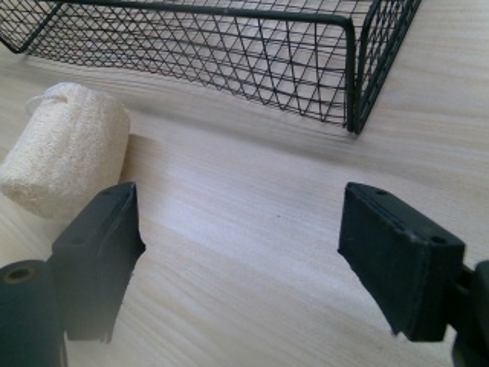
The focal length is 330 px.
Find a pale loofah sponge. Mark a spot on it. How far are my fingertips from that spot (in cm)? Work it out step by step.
Where the fingertips would meet: pixel (236, 202), depth ≈ 11.2 cm
Pale loofah sponge: pixel (63, 161), depth ≈ 18.2 cm
Ahead = object depth - fingertip depth = 18.2 - 11.2 = 7.0 cm
Right of the fingertips ≈ -9.0 cm
Down from the fingertips ≈ -1.9 cm
Distance = √(ahead² + right² + down²) = √(7.0² + (-9.0)² + (-1.9)²) = 11.6 cm
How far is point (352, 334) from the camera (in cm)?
14.6
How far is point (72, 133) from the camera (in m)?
0.192
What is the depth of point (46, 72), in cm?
33.8
